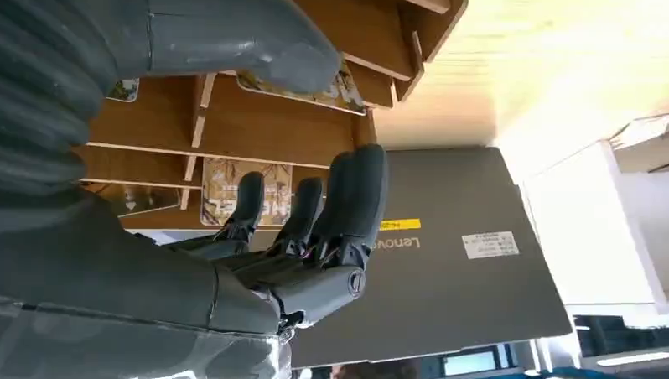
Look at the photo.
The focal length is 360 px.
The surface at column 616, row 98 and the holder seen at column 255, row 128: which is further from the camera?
The surface at column 616, row 98.
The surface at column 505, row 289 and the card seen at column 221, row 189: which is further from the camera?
The surface at column 505, row 289.
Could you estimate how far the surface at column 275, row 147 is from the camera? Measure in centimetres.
About 20.4 centimetres.
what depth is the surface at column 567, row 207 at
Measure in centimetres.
About 60.1 centimetres.
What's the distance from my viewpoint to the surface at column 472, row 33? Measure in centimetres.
About 28.1 centimetres.
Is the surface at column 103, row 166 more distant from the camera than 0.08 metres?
Yes.
